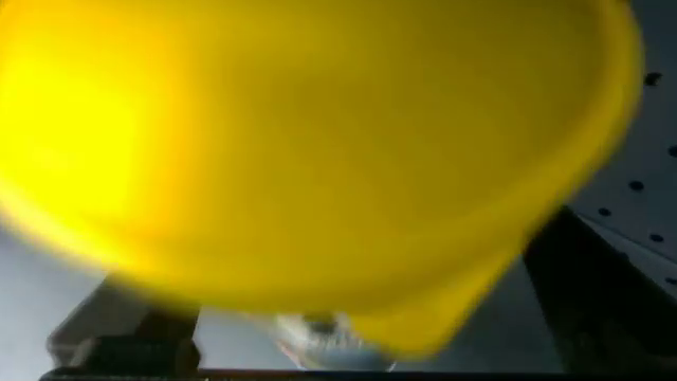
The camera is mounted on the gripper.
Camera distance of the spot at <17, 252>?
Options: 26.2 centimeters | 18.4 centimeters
26.2 centimeters
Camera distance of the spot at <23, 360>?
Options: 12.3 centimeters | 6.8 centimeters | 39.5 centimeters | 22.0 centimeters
22.0 centimeters
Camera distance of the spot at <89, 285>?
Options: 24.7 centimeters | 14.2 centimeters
24.7 centimeters
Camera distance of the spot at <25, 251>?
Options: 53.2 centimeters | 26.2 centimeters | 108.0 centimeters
26.2 centimeters
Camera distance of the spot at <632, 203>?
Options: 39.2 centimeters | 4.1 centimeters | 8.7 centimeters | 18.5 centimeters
18.5 centimeters
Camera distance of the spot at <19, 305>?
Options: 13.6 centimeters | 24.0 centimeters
24.0 centimeters
